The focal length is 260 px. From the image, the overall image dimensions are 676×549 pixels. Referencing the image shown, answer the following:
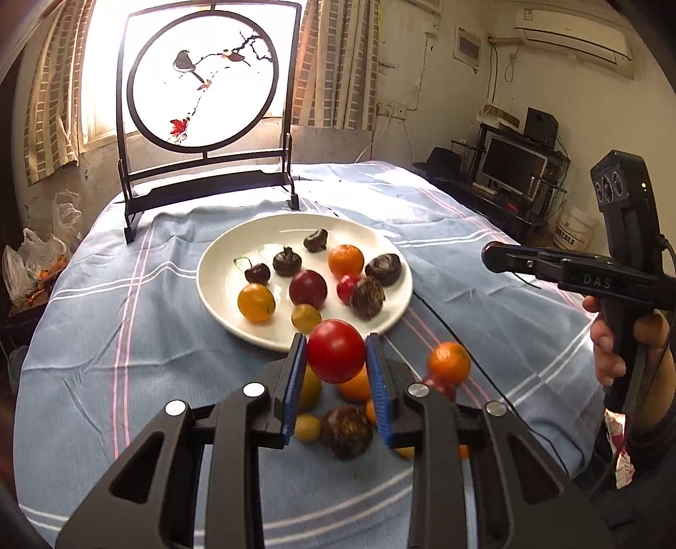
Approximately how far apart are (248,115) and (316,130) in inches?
32.08

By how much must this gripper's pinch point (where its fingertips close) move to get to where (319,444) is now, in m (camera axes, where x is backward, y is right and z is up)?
(-0.041, -0.012, -0.094)

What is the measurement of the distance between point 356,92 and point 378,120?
30.0cm

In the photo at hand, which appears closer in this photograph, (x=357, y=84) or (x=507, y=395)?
(x=507, y=395)

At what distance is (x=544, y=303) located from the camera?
13.02 inches

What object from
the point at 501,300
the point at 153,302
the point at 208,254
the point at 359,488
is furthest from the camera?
the point at 501,300

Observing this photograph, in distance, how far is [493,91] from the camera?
1.19 metres

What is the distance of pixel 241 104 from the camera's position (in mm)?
401

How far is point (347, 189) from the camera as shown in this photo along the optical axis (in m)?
0.62

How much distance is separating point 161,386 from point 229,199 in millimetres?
432

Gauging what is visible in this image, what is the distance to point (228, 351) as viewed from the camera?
226mm

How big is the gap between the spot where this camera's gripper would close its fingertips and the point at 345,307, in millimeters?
159

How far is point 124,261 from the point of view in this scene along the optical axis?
0.31 metres

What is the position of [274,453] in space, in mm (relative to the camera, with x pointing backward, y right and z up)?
(-161, -46, -134)

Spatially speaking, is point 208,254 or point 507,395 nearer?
point 507,395

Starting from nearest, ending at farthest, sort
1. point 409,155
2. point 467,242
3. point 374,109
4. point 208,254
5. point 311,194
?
point 208,254 < point 467,242 < point 311,194 < point 374,109 < point 409,155

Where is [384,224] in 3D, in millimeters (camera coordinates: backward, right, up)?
(-485, 94, 101)

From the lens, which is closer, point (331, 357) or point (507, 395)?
point (331, 357)

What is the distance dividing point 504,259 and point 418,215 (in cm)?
40.2

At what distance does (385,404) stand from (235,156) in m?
0.52

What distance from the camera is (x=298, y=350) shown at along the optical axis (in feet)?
0.34

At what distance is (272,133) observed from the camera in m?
1.06

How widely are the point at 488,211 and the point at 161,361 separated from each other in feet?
4.18

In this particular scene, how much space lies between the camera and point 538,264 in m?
0.14

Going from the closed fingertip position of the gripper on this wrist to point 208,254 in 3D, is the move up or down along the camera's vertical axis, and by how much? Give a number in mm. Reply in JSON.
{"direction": "up", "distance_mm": 64}

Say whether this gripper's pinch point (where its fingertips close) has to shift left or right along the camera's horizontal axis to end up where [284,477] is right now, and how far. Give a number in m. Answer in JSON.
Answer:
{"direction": "left", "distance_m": 0.037}

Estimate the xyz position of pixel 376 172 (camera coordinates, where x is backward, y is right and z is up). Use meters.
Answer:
(-0.772, 0.131, 0.332)
